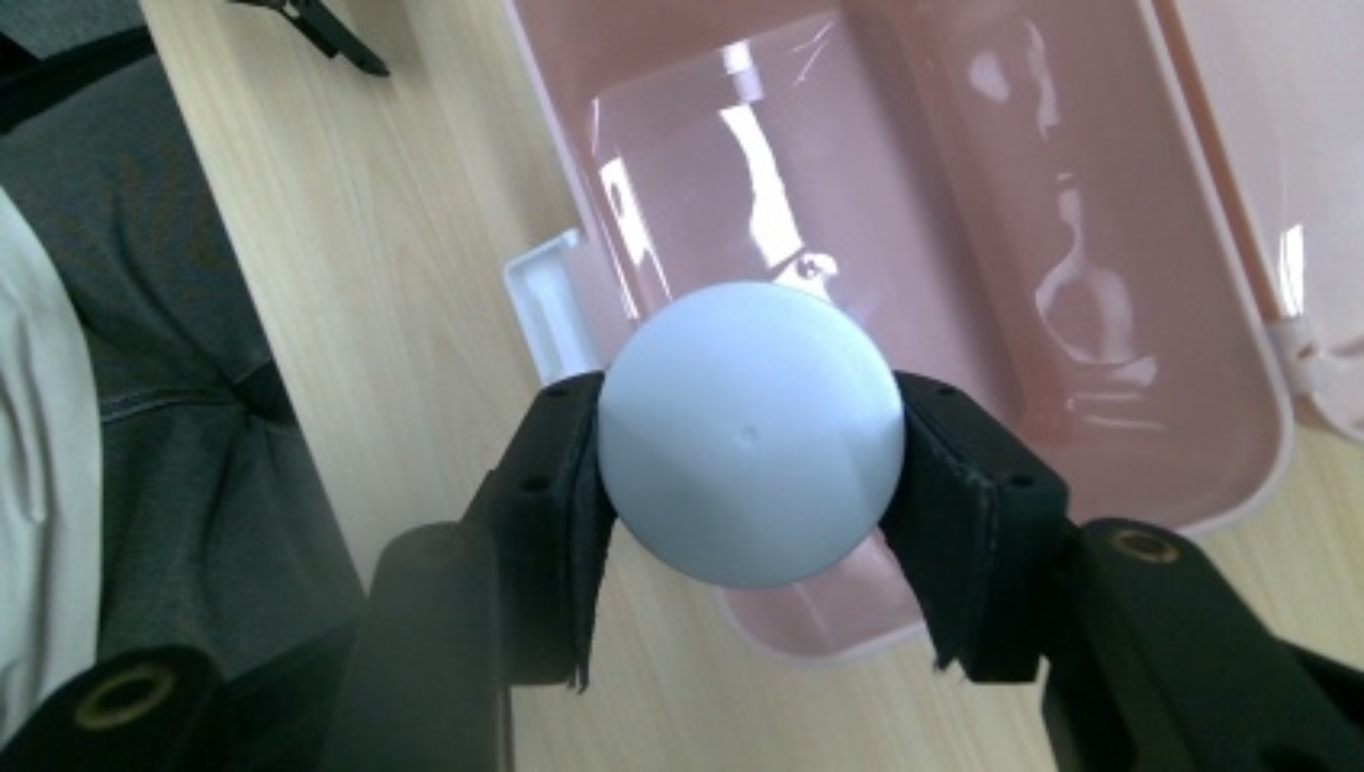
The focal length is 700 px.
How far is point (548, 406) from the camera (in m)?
0.094
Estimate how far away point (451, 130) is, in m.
0.305
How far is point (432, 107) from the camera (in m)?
0.304
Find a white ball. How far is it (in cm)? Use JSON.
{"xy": [751, 410], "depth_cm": 8.8}
